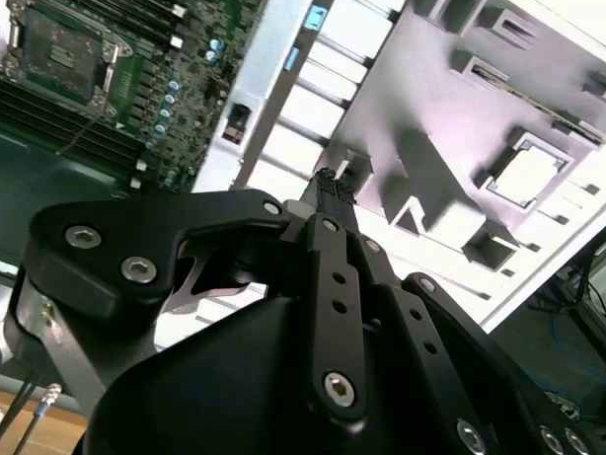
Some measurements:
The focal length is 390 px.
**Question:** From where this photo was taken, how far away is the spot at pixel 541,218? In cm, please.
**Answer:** 40.9

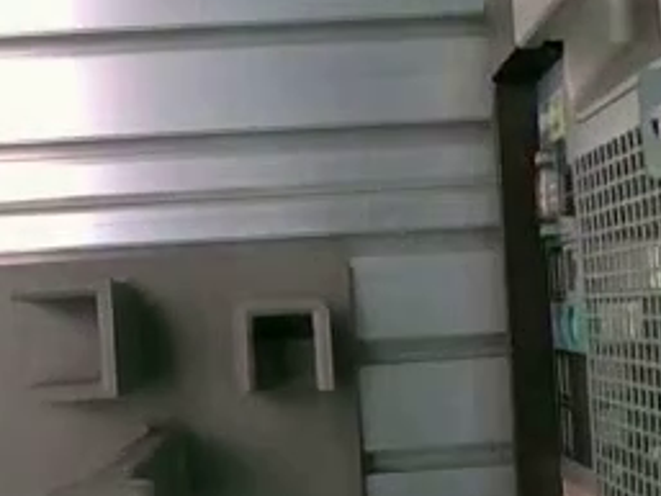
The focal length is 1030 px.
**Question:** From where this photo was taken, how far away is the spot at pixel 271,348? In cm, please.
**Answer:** 35.6

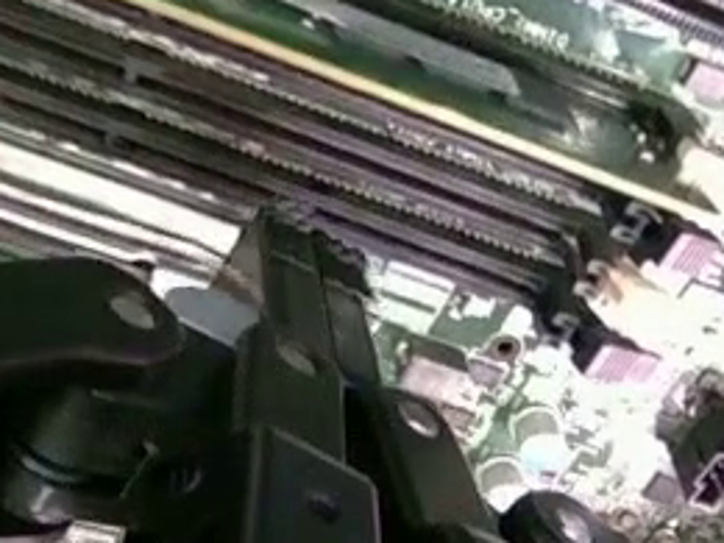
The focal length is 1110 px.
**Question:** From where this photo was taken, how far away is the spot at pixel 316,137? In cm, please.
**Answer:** 16.4

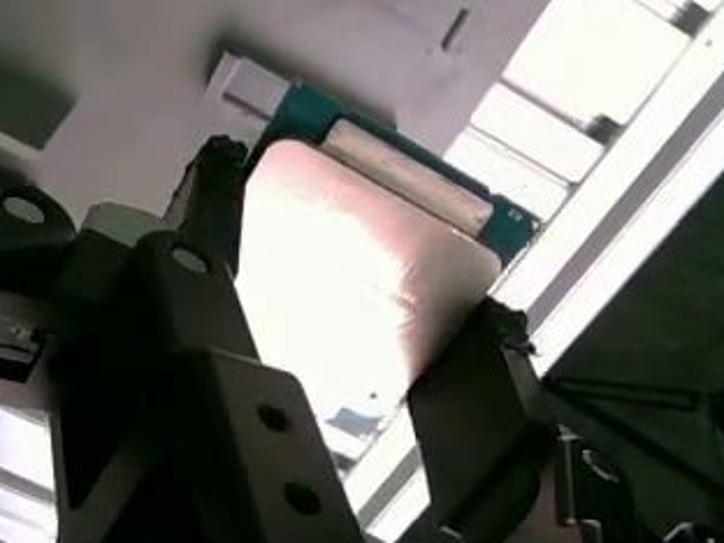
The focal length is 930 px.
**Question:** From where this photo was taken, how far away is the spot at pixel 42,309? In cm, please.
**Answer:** 9.9

